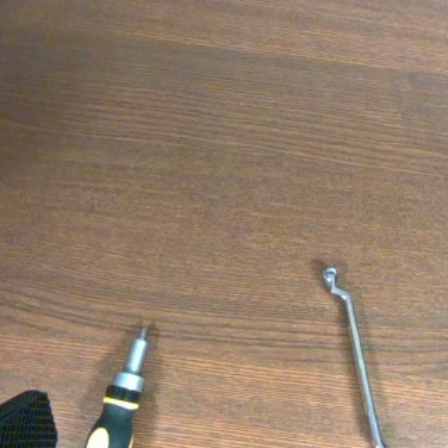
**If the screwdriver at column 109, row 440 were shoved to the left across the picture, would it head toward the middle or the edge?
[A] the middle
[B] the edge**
[B] the edge

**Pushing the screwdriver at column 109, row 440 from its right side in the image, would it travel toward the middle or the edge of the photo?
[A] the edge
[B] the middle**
[A] the edge

